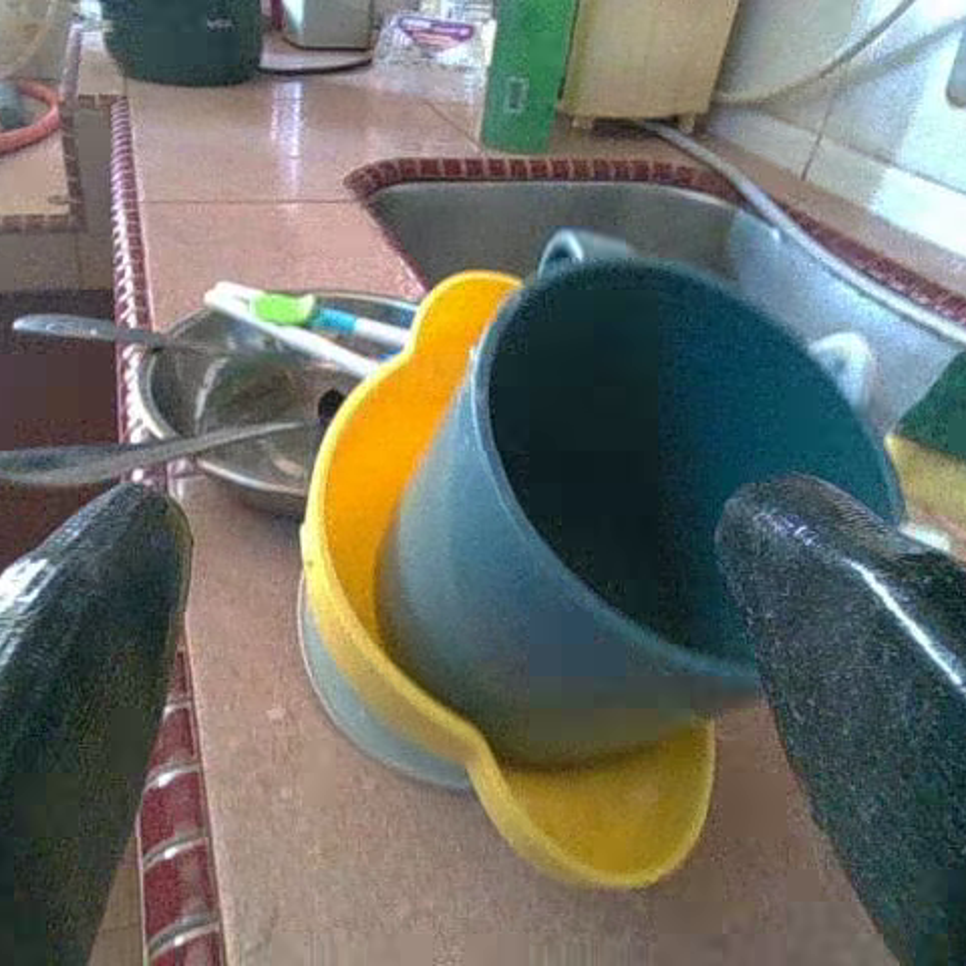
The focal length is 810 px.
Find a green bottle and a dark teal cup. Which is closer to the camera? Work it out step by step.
Green bottle: at (532, 35), depth ~ 61.0 cm
Dark teal cup: at (554, 602), depth ~ 12.3 cm
Compare the depths: 12.3 < 61.0
Answer: dark teal cup
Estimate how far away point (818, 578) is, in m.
0.080
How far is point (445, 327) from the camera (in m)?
0.210
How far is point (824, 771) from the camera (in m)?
0.080
